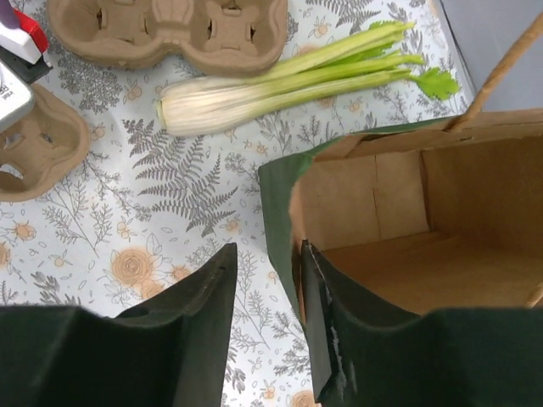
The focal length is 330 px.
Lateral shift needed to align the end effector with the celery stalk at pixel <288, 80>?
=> 1.9 cm to the right
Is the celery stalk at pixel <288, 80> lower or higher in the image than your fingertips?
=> higher
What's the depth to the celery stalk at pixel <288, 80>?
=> 36.1 cm
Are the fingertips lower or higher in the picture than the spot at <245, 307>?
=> higher
